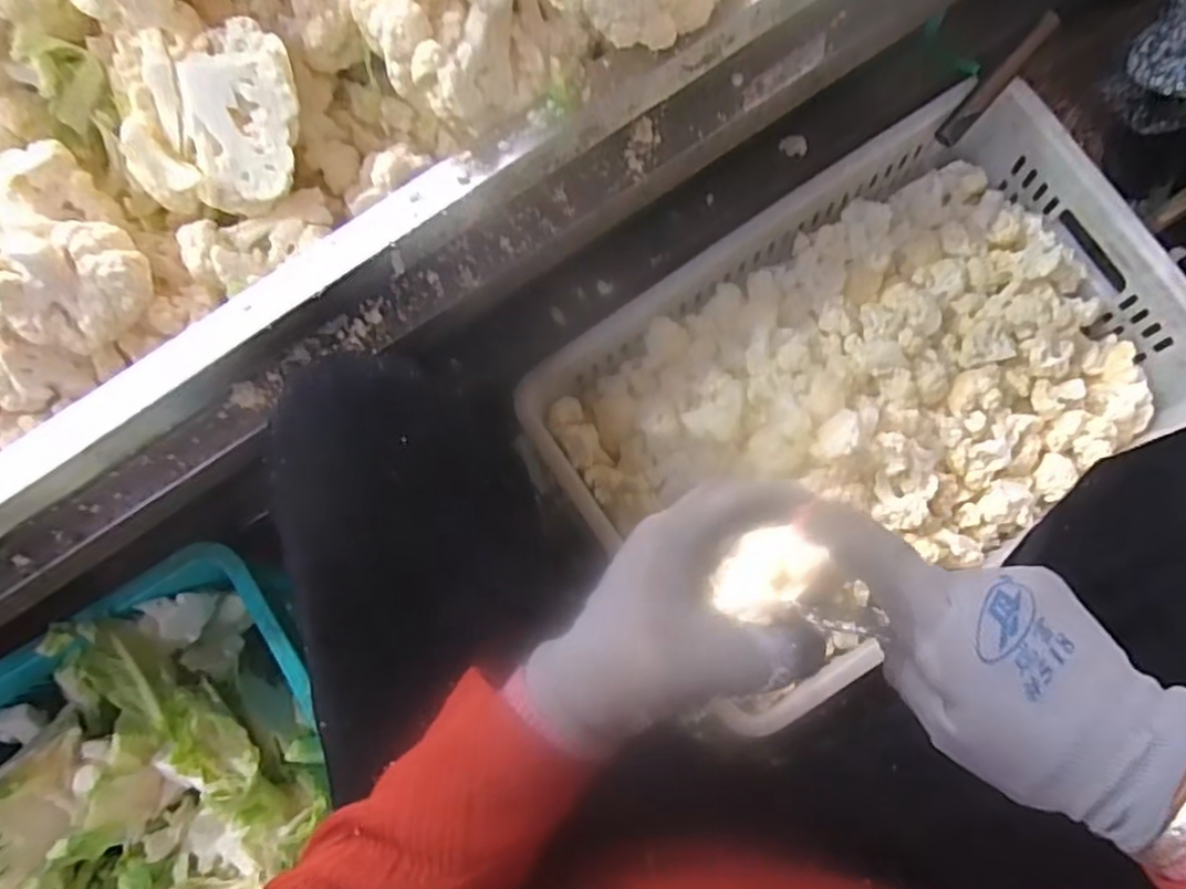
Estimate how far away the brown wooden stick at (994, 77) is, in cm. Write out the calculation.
Edge pixels: (1056, 12), (939, 144)
Physical span ≈ 14.5 cm
Apparent span = √((1056 - 939)² + (144 - 12)²) = 176 px
Focal length ≈ 710 px
Depth = focal length × physical span / apparent span = 710 × 14.5 / 176 = 58.5 cm
